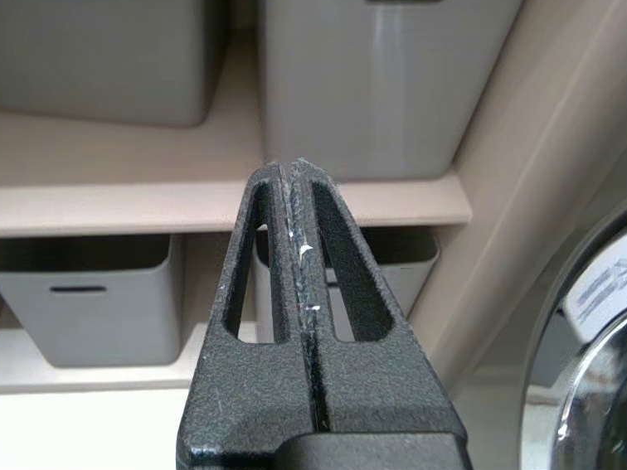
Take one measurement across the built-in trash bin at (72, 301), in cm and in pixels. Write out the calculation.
True size: about 24.4 cm
Endpoints: (8, 303), (180, 299)
Apparent size = sqrt((180 - 8)^2 + (303 - 299)^2) = 172 px
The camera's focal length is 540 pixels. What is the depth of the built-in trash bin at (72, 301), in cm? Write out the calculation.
Depth = focal length * true size / apparent size = 540 * 24.4 / 172 = 76.6 cm
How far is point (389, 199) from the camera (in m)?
0.659
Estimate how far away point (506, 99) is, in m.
0.553
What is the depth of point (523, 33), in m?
0.515
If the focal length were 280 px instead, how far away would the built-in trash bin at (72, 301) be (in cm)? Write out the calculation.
Depth = focal length * true size / apparent size = 280 * 24.4 / 172 = 39.7 cm
